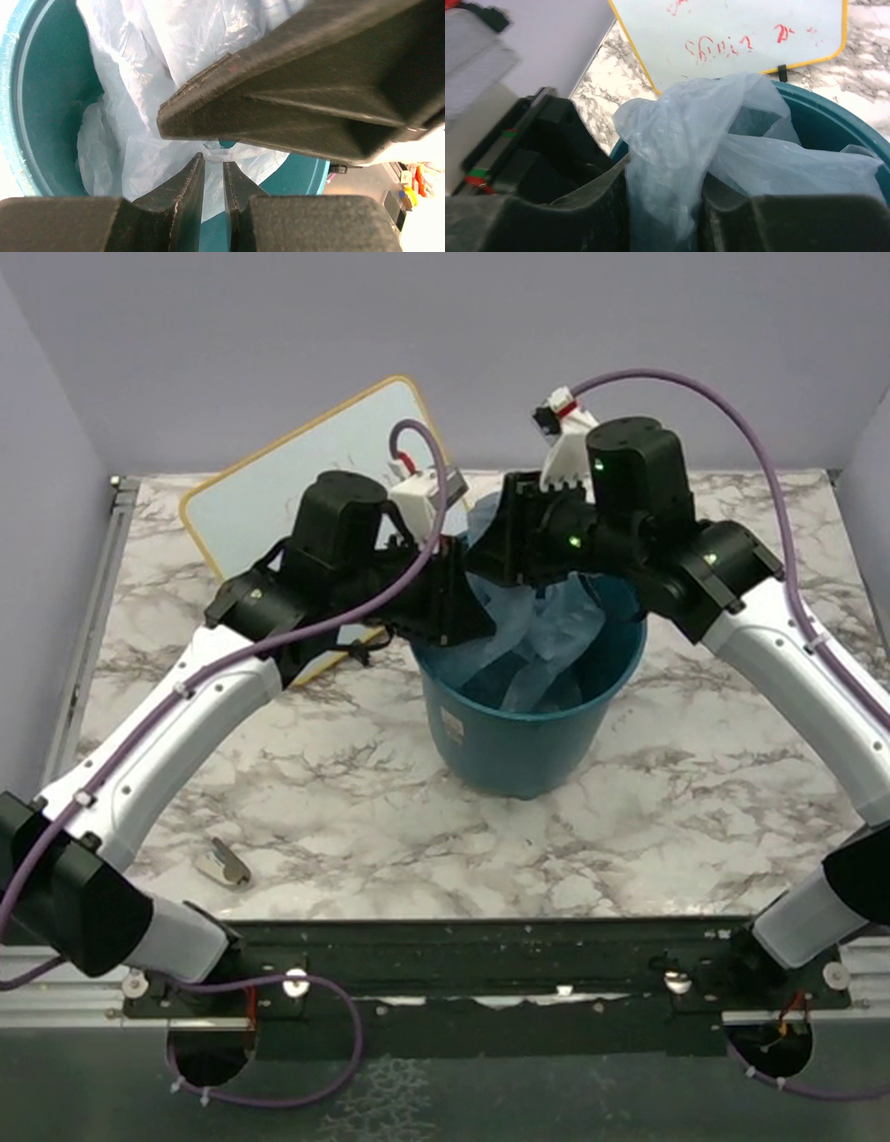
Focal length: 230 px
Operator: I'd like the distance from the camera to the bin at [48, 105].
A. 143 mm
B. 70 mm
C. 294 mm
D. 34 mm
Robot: A.
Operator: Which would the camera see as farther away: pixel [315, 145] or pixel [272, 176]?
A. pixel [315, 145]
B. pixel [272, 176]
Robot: B.
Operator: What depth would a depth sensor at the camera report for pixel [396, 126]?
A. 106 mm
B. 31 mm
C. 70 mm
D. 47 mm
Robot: C.
